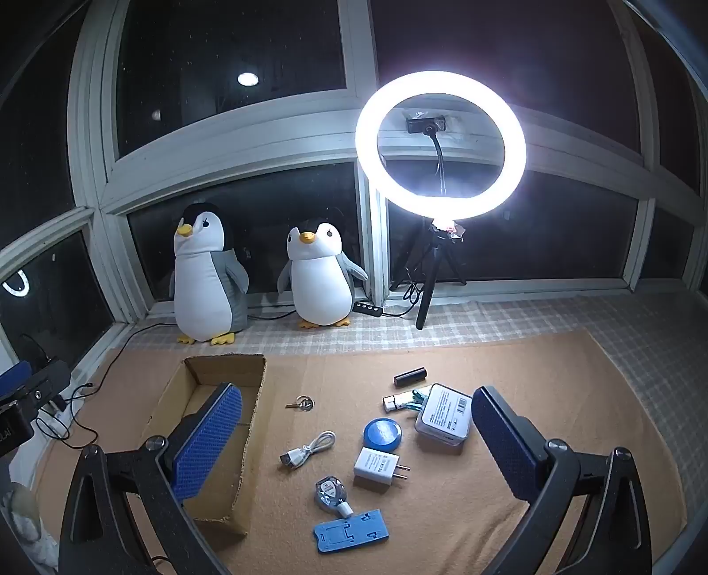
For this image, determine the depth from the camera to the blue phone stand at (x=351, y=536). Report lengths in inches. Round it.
~9in
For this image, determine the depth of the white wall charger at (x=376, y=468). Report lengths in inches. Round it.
~11in
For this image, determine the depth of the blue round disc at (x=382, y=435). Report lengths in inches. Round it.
~13in
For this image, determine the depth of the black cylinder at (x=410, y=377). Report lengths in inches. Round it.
~16in
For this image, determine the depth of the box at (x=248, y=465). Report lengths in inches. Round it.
~10in
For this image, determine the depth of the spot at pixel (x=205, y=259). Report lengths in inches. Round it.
~19in
